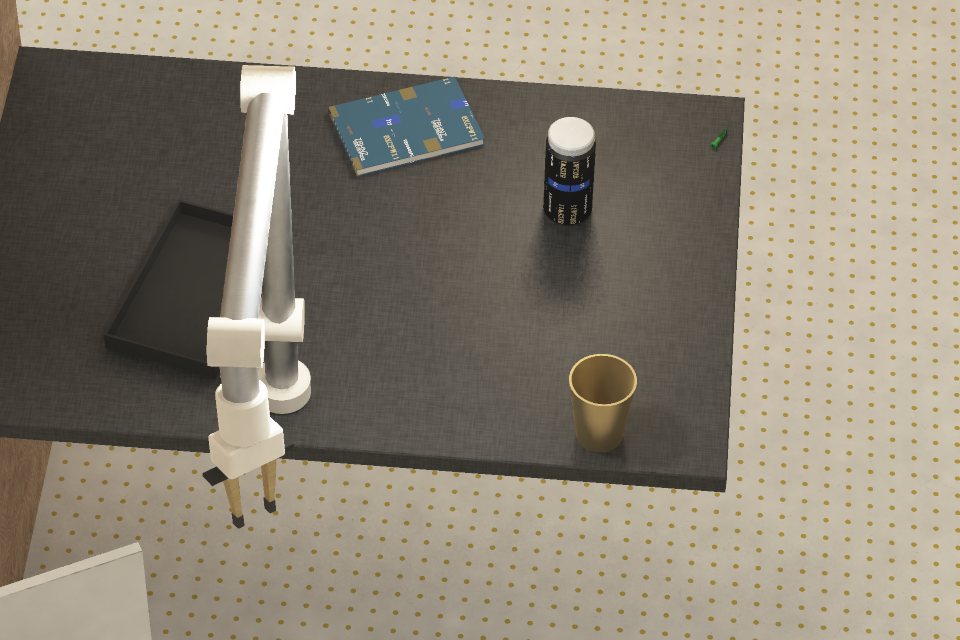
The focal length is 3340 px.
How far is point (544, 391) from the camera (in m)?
4.270
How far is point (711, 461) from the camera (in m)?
4.200
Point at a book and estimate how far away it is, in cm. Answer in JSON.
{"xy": [406, 126], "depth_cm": 455.4}
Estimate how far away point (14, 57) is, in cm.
463.3
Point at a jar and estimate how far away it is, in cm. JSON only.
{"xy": [569, 171], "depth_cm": 437.0}
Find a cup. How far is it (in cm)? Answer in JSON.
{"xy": [601, 400], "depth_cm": 422.1}
